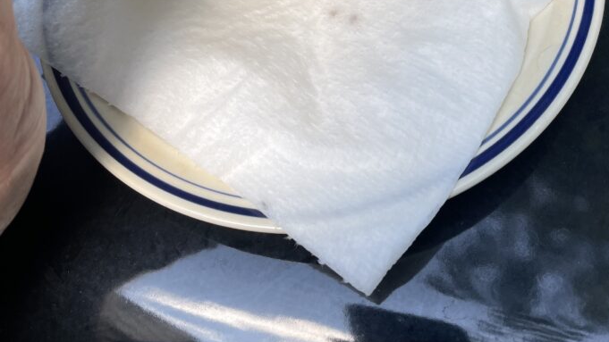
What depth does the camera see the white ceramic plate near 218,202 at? About 37.1 centimeters.
